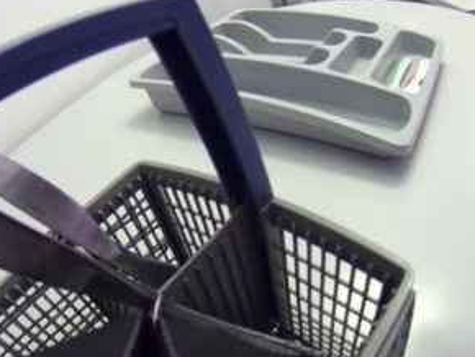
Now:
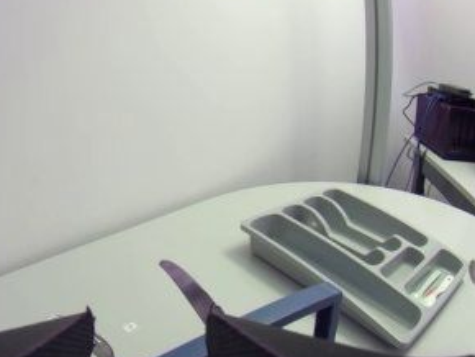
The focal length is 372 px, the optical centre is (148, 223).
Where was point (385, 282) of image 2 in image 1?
[342, 77]
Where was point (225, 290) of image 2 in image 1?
hidden
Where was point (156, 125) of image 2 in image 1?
[4, 22]
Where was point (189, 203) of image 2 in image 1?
[82, 94]
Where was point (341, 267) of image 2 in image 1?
[277, 84]
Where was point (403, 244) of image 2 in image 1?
[349, 35]
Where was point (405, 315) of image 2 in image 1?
[387, 114]
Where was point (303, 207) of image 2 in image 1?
hidden
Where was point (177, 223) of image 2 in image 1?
[69, 118]
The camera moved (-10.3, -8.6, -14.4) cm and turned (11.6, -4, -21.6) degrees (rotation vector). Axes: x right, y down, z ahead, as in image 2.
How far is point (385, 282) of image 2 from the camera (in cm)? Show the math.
Match in image 1: (342, 77)
Lens distortion: too large to triangulate
Estimated depth ≈ 47.5 cm
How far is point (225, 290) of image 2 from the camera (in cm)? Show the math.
Match in image 1: hidden, so can't triangulate
Estimated depth ≈ 58.0 cm
